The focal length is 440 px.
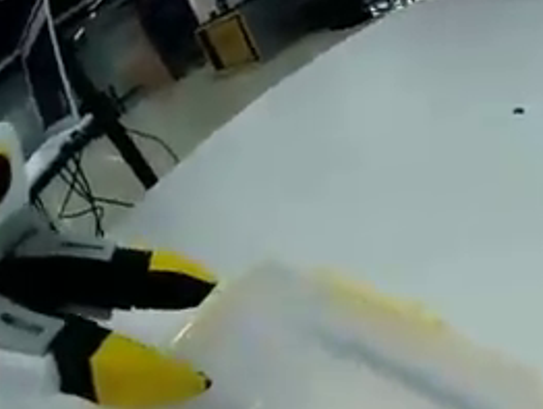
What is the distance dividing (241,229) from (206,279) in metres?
0.184

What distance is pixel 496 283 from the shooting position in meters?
0.227

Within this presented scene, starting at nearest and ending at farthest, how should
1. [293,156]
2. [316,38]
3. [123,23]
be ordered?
1. [293,156]
2. [316,38]
3. [123,23]

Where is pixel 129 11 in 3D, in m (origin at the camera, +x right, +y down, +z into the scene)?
(-2.186, -2.747, 5.587)

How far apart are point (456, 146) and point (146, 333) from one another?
324mm

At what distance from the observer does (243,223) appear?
432mm

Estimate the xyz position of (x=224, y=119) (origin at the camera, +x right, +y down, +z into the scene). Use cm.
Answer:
(-39.9, -68.1, 347.4)

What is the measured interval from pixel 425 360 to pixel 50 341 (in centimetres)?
16.8

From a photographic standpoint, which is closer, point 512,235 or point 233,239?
point 512,235

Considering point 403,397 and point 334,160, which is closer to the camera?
point 403,397

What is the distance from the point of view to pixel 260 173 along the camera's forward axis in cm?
50.7

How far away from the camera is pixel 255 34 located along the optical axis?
4556 mm

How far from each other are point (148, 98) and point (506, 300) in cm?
667.8

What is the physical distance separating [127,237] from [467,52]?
0.526 m

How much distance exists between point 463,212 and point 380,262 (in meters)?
0.070

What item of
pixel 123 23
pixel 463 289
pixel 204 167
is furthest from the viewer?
pixel 123 23

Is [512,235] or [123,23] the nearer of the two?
[512,235]

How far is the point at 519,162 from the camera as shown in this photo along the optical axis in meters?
0.303

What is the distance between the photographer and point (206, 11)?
5.691m

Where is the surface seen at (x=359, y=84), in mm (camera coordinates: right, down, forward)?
(116, -175, 604)

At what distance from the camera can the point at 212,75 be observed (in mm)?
5378

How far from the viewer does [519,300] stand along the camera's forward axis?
209 mm

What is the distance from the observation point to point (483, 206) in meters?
0.283
